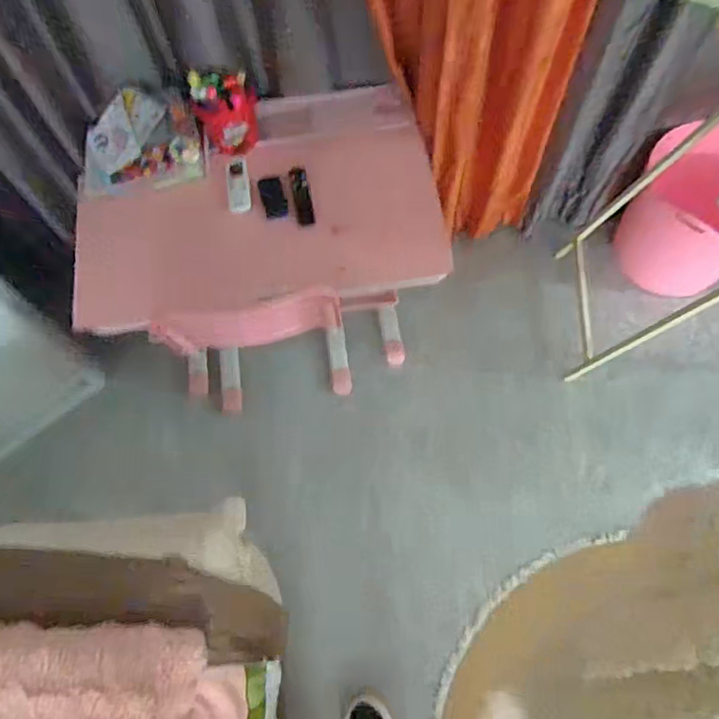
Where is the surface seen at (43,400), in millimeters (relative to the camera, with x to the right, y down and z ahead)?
(-904, 118, 1568)

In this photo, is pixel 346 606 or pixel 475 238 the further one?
pixel 475 238

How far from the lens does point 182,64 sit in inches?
47.26

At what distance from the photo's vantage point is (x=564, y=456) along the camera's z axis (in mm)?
1559

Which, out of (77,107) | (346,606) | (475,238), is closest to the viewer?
(77,107)

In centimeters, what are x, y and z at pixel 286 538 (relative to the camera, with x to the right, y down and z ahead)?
(-20.5, 50.5, 154.7)

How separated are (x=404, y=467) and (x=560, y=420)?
1.572 ft

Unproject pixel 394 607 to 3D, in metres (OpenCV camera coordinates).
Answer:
(0.092, 0.657, 1.456)

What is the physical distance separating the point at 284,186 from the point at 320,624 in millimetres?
1131

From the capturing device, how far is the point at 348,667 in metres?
1.437

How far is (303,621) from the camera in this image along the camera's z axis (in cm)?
148.6

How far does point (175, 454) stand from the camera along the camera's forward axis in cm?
152.3

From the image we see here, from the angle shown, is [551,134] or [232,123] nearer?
[232,123]

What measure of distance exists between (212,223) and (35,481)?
96.6 cm

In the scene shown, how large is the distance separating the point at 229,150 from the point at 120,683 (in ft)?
3.413

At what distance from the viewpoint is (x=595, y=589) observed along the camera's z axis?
103.2 centimetres

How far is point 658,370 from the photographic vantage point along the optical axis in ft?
5.649

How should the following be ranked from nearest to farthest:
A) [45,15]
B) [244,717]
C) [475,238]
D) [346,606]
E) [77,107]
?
[244,717], [45,15], [77,107], [346,606], [475,238]

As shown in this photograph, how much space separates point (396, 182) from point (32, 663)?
1.117m

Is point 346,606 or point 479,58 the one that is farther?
point 346,606

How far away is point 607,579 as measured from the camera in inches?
40.26

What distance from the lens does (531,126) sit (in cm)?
145.5

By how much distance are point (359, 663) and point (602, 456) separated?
882 millimetres
